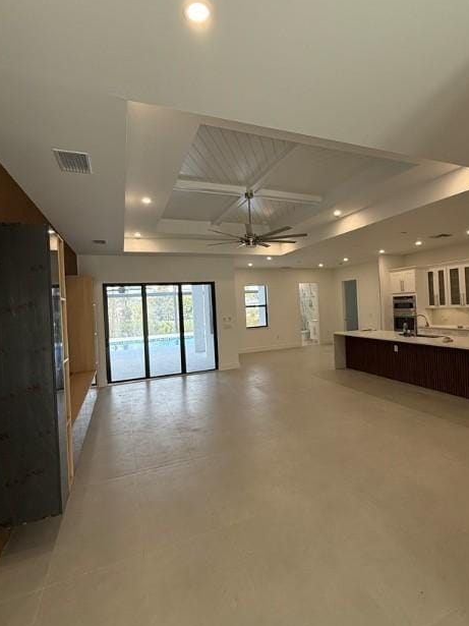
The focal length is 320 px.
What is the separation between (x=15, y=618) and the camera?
1.84 m

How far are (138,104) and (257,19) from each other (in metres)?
1.36

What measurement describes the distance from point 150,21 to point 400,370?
20.3 ft

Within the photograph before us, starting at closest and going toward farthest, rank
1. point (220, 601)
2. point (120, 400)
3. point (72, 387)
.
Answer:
point (220, 601) < point (72, 387) < point (120, 400)

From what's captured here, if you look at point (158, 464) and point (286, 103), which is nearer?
point (286, 103)

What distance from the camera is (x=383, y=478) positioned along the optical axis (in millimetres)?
2780

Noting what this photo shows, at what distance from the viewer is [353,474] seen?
289cm

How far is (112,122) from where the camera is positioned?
2.09 meters

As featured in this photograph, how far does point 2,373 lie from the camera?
2.28 metres

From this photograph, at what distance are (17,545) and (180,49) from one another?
131 inches

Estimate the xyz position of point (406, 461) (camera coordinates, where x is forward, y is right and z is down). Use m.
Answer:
(3.03, 1.67, 1.43)

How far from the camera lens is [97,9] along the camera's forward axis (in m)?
1.33

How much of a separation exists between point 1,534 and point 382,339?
5829 mm

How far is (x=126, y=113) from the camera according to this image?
6.57ft

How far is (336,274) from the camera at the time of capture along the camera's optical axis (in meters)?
11.4

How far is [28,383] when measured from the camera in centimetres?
233

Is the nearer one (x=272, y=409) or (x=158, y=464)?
(x=158, y=464)

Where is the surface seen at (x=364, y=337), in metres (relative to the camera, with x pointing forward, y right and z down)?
(6.48, 2.71, 0.50)

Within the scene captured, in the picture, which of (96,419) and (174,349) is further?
(174,349)

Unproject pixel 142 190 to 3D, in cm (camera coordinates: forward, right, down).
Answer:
(408, -113, -154)

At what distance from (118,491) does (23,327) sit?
171cm

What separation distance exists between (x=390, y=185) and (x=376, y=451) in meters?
3.50

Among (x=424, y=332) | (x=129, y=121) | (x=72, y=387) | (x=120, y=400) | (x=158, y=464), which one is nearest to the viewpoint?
(x=129, y=121)
